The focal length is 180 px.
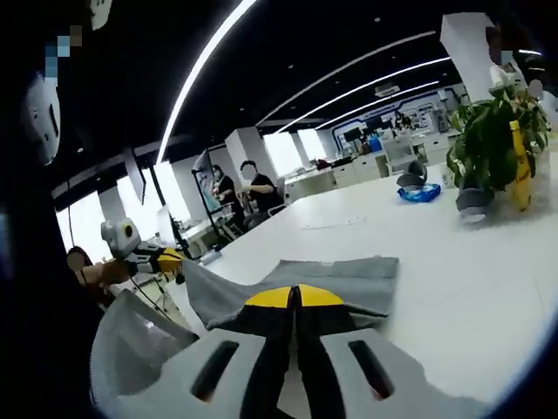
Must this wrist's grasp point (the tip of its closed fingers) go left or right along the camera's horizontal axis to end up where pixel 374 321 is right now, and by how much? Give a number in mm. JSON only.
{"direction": "right", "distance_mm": 121}

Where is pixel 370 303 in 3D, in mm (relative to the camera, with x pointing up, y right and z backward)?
(-168, 136, -257)

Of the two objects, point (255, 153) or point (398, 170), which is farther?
point (255, 153)

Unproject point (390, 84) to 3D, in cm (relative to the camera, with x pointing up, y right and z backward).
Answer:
(402.1, 339.2, -453.2)

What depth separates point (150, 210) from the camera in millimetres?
3499

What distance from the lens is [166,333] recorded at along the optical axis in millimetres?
246

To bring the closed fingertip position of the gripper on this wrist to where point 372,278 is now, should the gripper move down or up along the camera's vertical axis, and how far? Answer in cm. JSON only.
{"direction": "down", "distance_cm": 9.1}

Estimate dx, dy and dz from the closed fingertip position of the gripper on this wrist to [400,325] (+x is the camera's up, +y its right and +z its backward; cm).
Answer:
(-12.2, 15.1, -6.0)

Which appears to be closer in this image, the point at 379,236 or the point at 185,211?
the point at 379,236

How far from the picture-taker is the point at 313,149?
5.483 m

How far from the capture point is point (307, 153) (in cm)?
542.7

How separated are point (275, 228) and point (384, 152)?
2.461 m

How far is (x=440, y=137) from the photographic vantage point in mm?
1834

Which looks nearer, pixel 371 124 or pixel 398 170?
pixel 398 170

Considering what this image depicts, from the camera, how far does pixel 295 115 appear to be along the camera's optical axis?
17.502ft

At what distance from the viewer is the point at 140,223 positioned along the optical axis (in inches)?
128.92

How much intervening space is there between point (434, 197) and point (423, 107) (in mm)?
6538

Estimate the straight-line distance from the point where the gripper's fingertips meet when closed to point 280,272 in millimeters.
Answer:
379

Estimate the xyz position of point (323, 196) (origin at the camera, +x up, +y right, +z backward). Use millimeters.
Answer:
(47, 234, -1231)

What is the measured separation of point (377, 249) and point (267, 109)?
4736 millimetres

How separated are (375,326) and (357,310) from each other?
0.138ft

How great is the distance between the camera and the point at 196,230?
242.2cm

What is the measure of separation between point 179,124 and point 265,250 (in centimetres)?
373.4

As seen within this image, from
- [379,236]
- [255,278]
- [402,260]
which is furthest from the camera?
[255,278]

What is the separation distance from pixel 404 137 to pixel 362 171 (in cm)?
91.3

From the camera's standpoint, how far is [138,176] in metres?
0.756

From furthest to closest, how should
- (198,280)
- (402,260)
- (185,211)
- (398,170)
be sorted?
(185,211) → (398,170) → (402,260) → (198,280)
